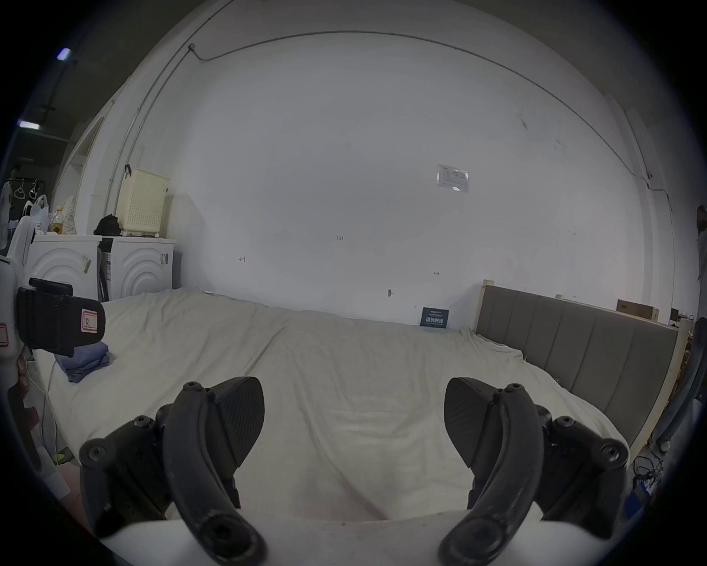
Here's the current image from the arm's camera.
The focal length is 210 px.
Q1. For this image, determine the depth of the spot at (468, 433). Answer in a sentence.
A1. As far as I can tell, the spot at (468, 433) is 6.8 centimetres from the camera.

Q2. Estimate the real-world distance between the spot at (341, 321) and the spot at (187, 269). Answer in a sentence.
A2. Measured in 3D, the distance from the spot at (341, 321) to the spot at (187, 269) is 129.1 centimetres.

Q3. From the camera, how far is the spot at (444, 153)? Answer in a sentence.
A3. The camera is separated from the spot at (444, 153) by 114.3 centimetres.

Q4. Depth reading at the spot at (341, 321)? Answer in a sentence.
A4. In camera coordinates, the spot at (341, 321) has a depth of 108.0 centimetres.

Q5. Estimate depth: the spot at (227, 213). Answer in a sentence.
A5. The z-distance from the camera to the spot at (227, 213) is 125.2 centimetres.

